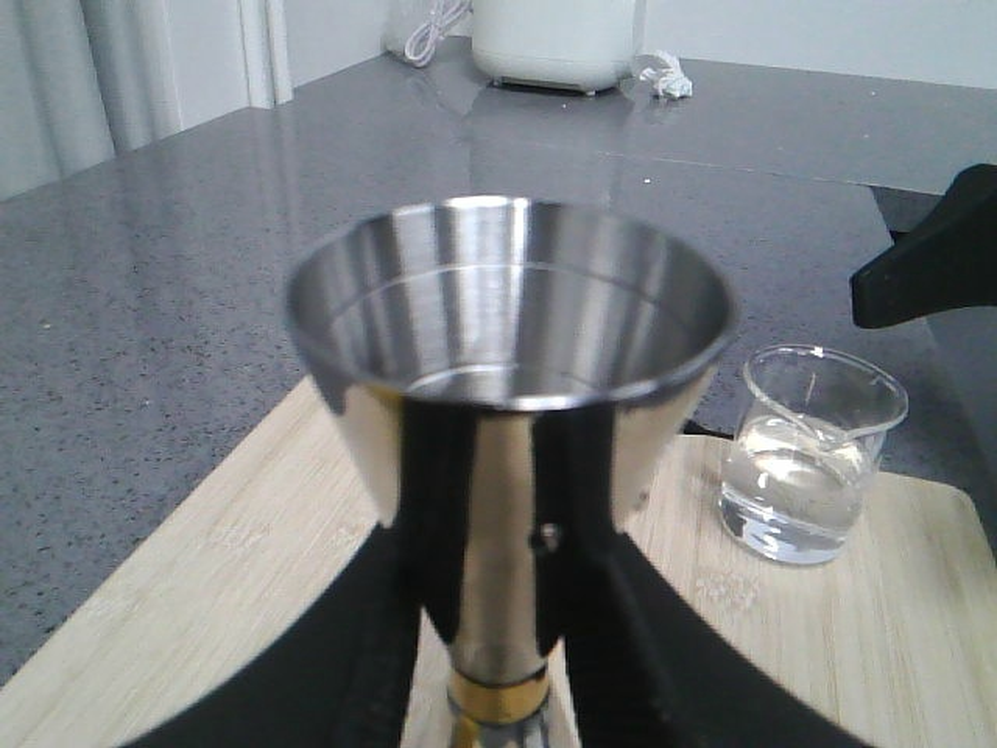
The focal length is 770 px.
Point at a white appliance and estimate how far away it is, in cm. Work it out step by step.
Pixel: (556, 39)
Edges: (471, 47), (639, 47)
Size in the image = 639 - 471 = 168 px
Actual size ~ 21.5 cm
Distance = focal length * actual size / size in the image = 770 * 21.5 / 168 = 98.5 cm
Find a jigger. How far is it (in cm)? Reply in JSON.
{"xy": [510, 452], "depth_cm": 6.7}
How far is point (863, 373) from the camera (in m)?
0.263
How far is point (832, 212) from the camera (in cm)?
64.0
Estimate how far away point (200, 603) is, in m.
0.236
